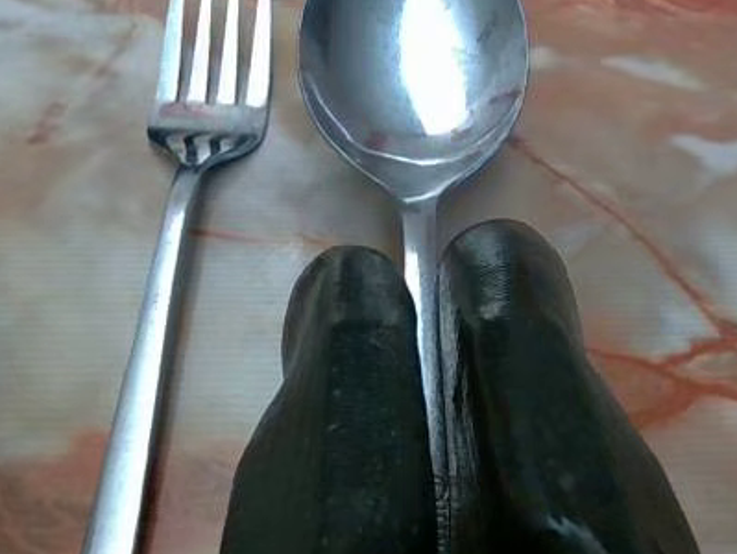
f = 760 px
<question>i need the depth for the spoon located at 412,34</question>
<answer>12.7 cm.</answer>
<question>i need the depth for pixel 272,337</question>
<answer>11.7 cm.</answer>
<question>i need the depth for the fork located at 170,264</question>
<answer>12.3 cm.</answer>
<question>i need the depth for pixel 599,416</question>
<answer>6.6 cm.</answer>
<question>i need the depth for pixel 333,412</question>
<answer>6.6 cm.</answer>
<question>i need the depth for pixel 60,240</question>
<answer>12.7 cm.</answer>
